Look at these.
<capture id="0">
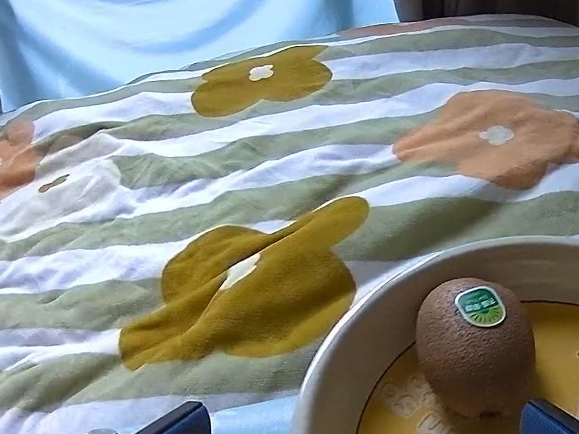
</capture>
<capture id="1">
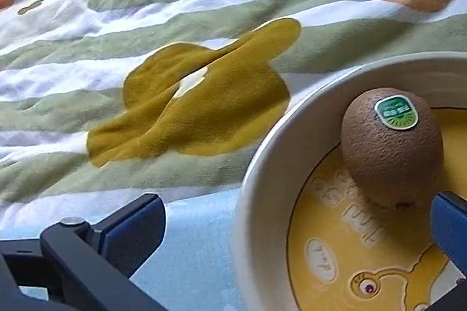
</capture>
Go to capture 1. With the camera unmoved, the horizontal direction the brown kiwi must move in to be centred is left.
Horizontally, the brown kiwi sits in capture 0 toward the right.
